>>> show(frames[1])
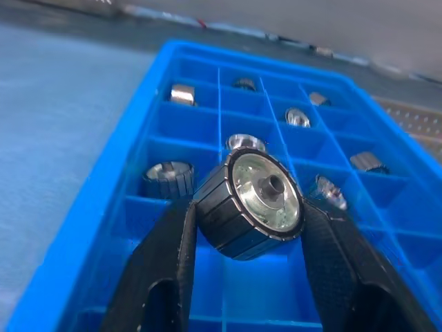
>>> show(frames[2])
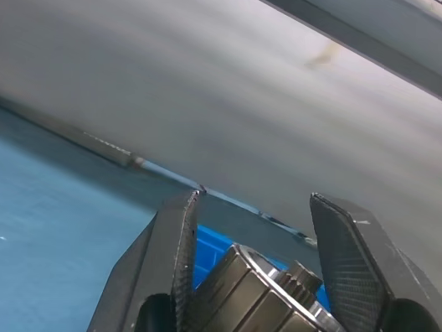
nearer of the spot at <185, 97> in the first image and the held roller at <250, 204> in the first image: The held roller at <250, 204> in the first image
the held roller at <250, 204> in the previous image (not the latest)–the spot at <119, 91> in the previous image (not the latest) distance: 26 centimetres
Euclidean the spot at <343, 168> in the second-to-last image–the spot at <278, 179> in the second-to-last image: 13 centimetres
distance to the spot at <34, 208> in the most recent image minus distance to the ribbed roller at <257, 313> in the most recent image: 33 centimetres
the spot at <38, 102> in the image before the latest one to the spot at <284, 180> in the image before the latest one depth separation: 15 centimetres
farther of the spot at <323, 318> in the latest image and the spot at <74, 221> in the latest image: The spot at <74, 221> in the latest image
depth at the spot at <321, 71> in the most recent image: 66 centimetres
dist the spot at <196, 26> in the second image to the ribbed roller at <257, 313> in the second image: 65 centimetres
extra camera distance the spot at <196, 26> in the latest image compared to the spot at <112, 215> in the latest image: 17 centimetres
